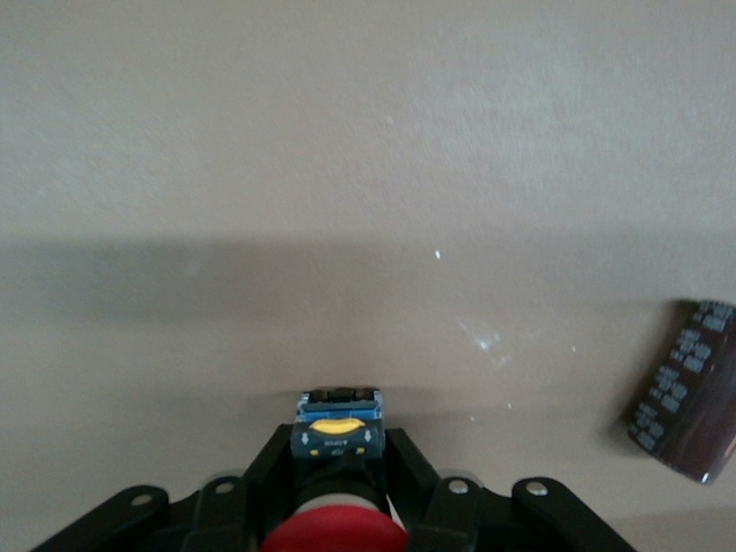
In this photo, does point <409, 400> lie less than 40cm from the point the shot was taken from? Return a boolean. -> true
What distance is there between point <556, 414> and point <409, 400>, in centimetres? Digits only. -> 5.9
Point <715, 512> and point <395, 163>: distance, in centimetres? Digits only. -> 19.9
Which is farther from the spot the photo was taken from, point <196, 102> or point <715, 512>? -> point <715, 512>
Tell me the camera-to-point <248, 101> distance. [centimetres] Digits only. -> 15.3
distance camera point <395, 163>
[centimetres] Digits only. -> 15.9
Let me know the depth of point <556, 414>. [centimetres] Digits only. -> 17.7
